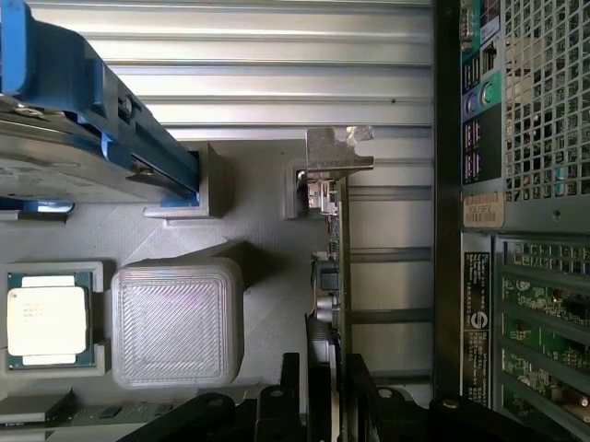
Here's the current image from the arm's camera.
| farther from viewpoint pixel [406, 287] vs the grey block located at [177, 322] | pixel [406, 287] |
| the grey tray located at [259, 226] camera depth (centimeters) | 22.2 |
| camera proximity pixel [275, 346] vs pixel [536, 27] | pixel [536, 27] |
| lens-to-pixel [509, 156] distance (centimeters) | 17.2 |
| larger camera distance pixel [498, 252] or pixel [110, 110] | pixel [498, 252] |
| the grey tray located at [259, 226] ↔ the grey block located at [177, 322] distance (centimeters) | 14.4 |
| pixel [265, 365] depth (from camera) (centimeters) | 22.0 |
